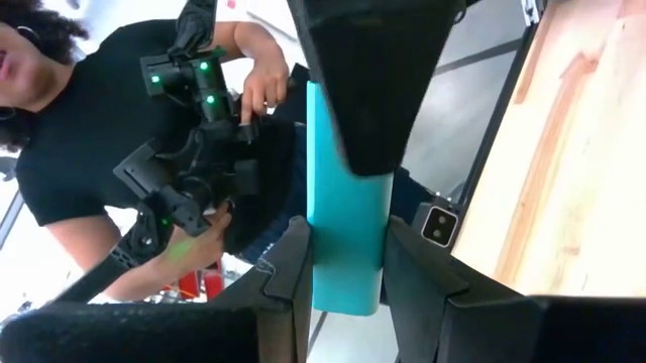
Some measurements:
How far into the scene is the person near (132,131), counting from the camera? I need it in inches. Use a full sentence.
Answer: In this image, the depth of the person near (132,131) is roughly 23.0 in.
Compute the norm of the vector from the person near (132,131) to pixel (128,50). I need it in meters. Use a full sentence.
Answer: The distance separating the person near (132,131) and pixel (128,50) is roughly 0.163 m.
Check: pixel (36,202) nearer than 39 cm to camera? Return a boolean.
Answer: False
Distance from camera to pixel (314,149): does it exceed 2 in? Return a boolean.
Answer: True
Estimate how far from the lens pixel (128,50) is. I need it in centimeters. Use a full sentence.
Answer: The camera sees pixel (128,50) at a depth of 61.5 cm.
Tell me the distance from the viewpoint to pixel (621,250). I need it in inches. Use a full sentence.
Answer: Along the camera's viewing axis, pixel (621,250) is 10.3 in out.
